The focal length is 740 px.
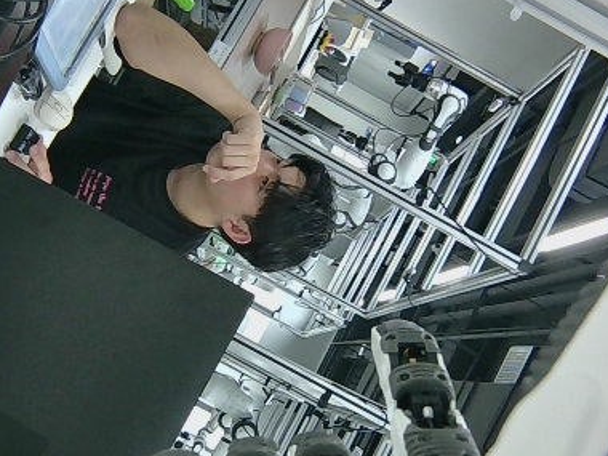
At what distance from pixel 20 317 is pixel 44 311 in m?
0.023

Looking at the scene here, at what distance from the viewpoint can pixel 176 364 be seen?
67.7cm

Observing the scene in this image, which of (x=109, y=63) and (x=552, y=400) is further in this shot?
(x=109, y=63)

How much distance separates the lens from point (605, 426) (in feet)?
0.257

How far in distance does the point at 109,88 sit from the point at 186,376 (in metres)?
0.900

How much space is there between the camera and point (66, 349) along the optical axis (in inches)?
26.64

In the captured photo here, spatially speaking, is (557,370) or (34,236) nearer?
(557,370)

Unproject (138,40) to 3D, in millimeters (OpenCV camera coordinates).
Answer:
(-267, -300, 1207)

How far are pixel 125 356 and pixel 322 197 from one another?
688 millimetres

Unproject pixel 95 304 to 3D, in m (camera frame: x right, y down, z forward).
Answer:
(-0.196, 0.072, 0.688)

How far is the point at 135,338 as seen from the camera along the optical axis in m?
0.681

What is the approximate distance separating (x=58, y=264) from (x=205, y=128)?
0.777 m

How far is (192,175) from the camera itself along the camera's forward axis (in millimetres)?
1354

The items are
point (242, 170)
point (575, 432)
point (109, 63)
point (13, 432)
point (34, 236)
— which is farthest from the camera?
point (109, 63)

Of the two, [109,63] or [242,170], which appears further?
[109,63]

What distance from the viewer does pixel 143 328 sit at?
68.3 centimetres

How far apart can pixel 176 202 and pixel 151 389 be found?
734mm

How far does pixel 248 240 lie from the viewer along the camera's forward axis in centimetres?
134.0

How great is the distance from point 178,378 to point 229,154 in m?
0.589

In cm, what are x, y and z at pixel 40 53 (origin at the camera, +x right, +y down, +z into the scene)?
(-33.1, -21.9, 93.7)

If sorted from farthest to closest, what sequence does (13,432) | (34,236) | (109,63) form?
1. (109,63)
2. (34,236)
3. (13,432)

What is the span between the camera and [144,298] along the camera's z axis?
69.0cm

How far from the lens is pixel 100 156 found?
139.9 centimetres
